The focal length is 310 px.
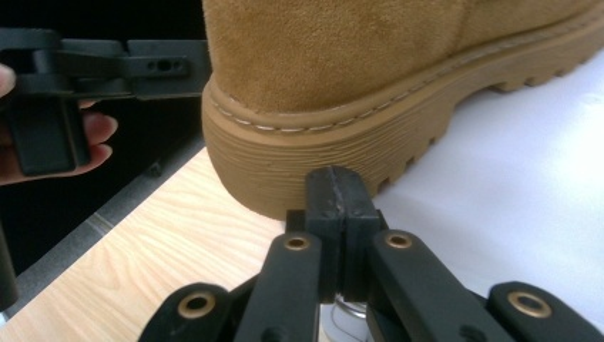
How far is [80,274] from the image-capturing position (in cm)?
34.9

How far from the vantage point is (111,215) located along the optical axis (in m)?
1.273

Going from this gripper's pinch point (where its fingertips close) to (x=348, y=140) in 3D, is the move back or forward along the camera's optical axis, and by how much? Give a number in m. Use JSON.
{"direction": "back", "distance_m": 0.020}

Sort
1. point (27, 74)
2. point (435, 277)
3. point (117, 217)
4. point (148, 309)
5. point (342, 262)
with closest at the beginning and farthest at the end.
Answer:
point (435, 277) < point (342, 262) < point (27, 74) < point (148, 309) < point (117, 217)

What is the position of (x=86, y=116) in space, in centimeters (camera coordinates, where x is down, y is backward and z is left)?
(-2.5, -13.9, 9.7)

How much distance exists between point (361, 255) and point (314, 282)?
0.079 ft

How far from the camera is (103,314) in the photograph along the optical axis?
30.9 cm

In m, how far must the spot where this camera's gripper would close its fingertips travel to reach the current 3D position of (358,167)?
0.017

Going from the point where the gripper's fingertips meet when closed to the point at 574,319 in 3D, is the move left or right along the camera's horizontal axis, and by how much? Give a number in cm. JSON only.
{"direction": "right", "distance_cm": 3.7}

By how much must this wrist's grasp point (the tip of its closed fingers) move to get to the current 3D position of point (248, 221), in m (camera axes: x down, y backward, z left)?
(0.052, -0.244, 0.070)

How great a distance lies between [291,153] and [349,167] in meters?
0.021

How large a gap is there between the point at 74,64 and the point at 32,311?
34.9 centimetres

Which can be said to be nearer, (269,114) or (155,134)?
(269,114)

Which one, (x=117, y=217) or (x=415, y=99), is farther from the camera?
(x=117, y=217)

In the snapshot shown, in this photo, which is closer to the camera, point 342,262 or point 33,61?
point 342,262

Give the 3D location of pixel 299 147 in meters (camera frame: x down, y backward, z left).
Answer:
(-0.007, -0.090, 0.000)

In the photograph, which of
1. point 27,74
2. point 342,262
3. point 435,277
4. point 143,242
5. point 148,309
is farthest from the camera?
point 143,242

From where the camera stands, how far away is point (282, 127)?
0.088 meters

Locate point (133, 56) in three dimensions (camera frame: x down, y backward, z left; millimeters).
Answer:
(-47, -126, 69)

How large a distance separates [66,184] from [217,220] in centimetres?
109.1

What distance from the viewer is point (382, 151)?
10.3 cm

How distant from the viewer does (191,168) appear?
0.441 meters

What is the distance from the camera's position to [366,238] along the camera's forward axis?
77 mm

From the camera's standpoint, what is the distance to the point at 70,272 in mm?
354

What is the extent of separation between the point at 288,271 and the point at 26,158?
0.394ft

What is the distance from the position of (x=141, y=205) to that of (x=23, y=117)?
12.54 inches

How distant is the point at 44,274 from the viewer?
43.84 inches
